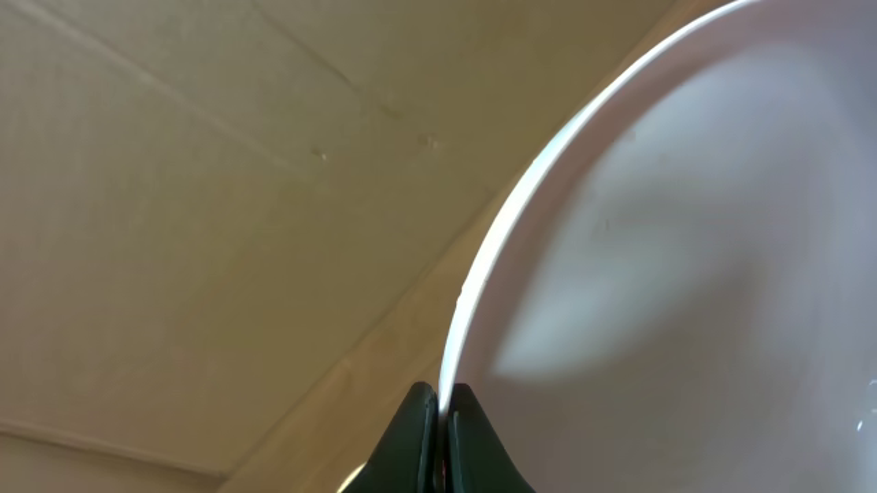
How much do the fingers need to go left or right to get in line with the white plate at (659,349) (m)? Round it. About 0.06 m right, I think.
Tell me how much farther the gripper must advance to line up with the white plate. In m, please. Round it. Approx. 0.02 m.
